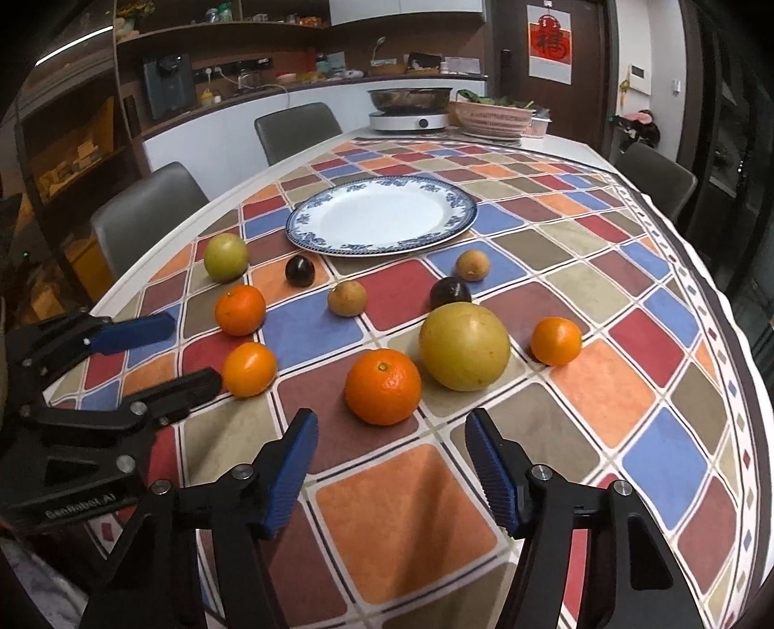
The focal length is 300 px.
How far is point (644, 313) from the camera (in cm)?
19.9
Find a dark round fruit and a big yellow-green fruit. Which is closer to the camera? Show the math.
Dark round fruit: pixel (450, 289), depth ≈ 19.5 cm
Big yellow-green fruit: pixel (463, 339), depth ≈ 14.2 cm
Compare the depths: 14.2 < 19.5
Closer to the camera: big yellow-green fruit
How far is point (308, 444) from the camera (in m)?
0.11
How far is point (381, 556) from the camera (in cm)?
10.9
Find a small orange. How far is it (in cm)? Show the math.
Location: (382, 389)
Opposite edges: (382, 348), (382, 425)
Span in the image = 425 − 348 = 77 px
Physical span ≈ 3.9 cm
Distance from the camera = focal length × physical span / span in the image = 300 × 3.9 / 77 = 15.2 cm
